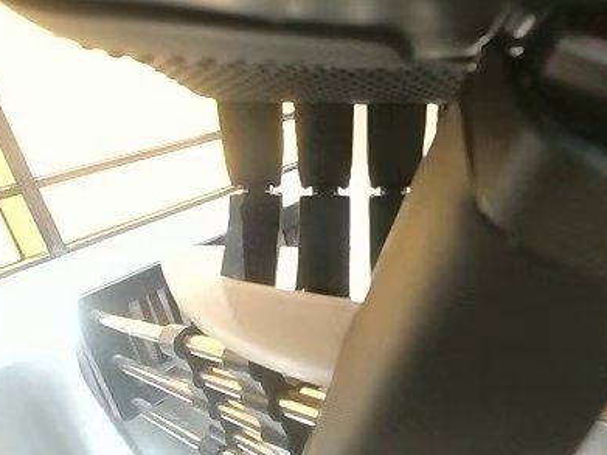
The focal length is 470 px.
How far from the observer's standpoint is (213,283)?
125 mm

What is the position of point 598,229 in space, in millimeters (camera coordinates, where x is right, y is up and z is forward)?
(33, 0, 48)

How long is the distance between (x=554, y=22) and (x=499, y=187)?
0.020m

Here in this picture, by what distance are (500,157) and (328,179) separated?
0.280ft

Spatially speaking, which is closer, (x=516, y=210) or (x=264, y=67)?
(x=516, y=210)

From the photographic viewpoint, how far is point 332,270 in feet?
0.434

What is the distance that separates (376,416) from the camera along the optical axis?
68mm

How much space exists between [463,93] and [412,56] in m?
0.011

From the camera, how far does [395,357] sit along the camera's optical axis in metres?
0.064

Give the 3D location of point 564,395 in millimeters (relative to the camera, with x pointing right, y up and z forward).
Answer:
(34, -22, 58)

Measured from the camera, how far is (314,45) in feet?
0.215

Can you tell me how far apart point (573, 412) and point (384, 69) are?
0.055 metres

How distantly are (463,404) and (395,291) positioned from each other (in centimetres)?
1.8

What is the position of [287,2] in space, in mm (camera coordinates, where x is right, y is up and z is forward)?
(-2, 27, 57)

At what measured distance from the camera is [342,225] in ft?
0.438

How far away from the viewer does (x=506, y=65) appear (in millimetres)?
53

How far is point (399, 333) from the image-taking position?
0.206 feet

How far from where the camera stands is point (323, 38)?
0.063 meters

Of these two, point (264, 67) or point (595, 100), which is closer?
point (595, 100)

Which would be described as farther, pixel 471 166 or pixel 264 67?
pixel 264 67
